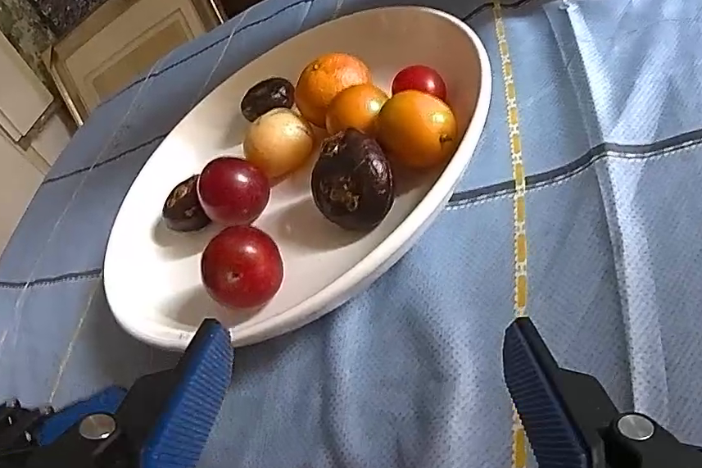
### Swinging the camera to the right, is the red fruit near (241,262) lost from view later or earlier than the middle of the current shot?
earlier

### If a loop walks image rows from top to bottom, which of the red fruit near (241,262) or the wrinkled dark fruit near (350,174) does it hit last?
the red fruit

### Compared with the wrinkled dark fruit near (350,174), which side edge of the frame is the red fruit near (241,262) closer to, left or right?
left

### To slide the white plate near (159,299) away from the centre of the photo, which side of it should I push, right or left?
right

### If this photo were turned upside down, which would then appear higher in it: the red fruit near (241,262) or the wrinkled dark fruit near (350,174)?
the red fruit

